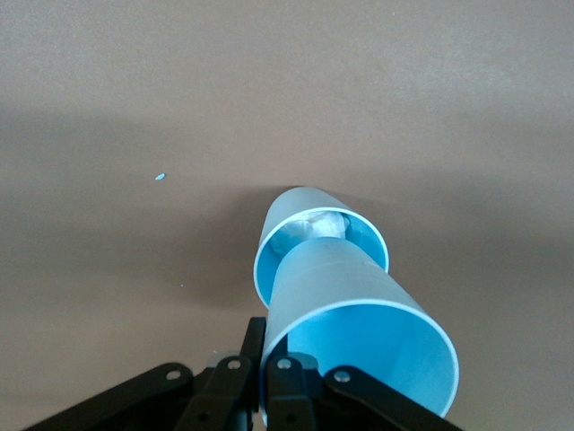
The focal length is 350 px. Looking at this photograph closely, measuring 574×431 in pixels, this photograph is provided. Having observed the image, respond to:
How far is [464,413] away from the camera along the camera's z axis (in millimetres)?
350

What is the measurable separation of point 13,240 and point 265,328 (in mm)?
222

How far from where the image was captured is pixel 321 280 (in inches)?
5.25

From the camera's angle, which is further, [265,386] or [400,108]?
[400,108]

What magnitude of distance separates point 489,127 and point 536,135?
0.04 metres

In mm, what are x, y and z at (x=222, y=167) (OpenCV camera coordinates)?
(-48, -38, 252)

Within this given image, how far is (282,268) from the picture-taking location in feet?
0.59

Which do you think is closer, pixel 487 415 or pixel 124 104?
pixel 124 104

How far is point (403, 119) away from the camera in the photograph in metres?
0.25

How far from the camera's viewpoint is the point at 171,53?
0.23 meters

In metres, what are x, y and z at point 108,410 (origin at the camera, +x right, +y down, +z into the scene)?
(-0.049, 0.052, 0.093)

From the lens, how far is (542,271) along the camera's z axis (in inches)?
11.99

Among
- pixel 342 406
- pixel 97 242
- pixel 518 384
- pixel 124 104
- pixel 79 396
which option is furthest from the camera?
pixel 518 384

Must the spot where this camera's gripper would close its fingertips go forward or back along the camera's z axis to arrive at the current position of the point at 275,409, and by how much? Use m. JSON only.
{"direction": "back", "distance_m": 0.076}

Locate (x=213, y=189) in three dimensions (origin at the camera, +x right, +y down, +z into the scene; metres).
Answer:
(-0.056, -0.022, 0.256)

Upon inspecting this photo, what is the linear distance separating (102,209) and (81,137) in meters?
0.05

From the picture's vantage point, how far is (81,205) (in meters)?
0.25

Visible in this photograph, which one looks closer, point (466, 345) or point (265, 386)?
point (265, 386)

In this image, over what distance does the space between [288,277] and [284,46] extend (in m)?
0.16

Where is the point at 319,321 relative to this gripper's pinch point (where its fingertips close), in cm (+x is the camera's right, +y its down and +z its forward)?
(2.8, -0.3, 4.0)

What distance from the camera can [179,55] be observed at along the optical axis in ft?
0.74

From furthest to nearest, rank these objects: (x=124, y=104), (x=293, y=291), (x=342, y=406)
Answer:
(x=124, y=104) → (x=293, y=291) → (x=342, y=406)

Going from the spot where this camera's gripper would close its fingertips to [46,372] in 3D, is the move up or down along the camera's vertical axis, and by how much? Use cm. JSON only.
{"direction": "down", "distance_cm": 6.7}

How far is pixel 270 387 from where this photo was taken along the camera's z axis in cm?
10.3

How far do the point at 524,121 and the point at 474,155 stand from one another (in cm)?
4.3

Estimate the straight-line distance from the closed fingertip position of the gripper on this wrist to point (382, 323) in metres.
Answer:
0.06

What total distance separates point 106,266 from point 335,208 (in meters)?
0.19
